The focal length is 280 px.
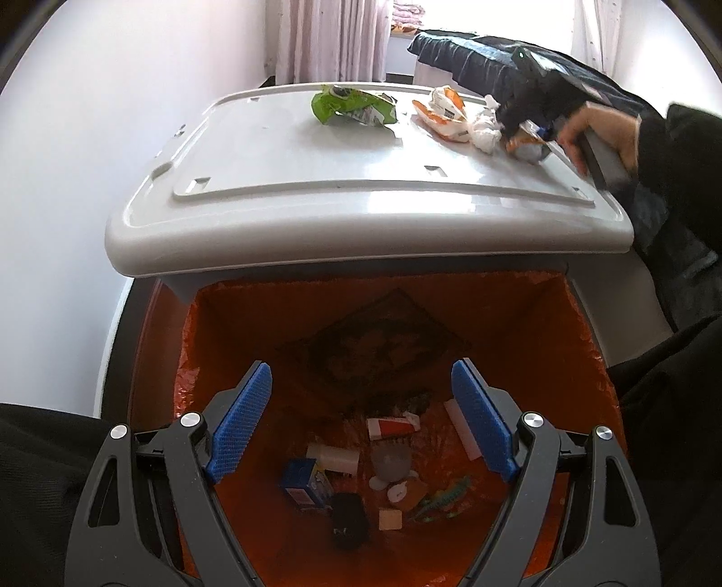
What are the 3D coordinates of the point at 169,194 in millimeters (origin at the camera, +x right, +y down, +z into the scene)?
(-185, -96, 208)

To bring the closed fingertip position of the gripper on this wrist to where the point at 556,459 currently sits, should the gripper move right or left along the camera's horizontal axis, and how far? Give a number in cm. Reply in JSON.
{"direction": "right", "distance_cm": 5.3}

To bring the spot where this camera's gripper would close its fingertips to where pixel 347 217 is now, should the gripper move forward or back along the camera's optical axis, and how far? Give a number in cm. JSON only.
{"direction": "forward", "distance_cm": 5.2}

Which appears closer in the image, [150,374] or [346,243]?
[346,243]

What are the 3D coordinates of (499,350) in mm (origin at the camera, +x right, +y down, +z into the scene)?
(181, 73, 330)

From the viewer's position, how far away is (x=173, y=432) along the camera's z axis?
60mm

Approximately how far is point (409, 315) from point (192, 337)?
19.0 cm

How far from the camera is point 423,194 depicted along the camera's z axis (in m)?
0.216

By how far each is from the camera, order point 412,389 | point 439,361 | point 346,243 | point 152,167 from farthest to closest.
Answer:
point 412,389 > point 439,361 > point 152,167 > point 346,243

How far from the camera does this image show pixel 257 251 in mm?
177

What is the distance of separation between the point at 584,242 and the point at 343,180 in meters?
0.246

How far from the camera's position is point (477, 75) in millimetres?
614

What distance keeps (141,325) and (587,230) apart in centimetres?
78.1

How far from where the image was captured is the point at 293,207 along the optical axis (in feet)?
0.621

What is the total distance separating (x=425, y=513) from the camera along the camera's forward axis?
12.69 inches

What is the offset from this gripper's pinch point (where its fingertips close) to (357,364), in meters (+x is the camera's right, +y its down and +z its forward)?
(-0.006, 0.048, 0.191)

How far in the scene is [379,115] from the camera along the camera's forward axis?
29.5cm

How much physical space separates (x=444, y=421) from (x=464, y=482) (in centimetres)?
11.4

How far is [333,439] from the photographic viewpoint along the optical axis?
0.396 m

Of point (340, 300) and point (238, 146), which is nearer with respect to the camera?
point (340, 300)

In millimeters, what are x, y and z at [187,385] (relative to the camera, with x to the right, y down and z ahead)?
(-120, 63, 158)

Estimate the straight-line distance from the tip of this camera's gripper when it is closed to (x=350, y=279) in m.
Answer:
0.102

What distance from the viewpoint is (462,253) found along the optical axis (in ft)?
0.656

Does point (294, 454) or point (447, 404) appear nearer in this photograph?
point (294, 454)

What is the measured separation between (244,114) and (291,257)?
319mm

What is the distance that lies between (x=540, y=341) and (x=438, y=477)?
270 mm

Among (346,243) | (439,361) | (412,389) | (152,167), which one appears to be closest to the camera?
(346,243)
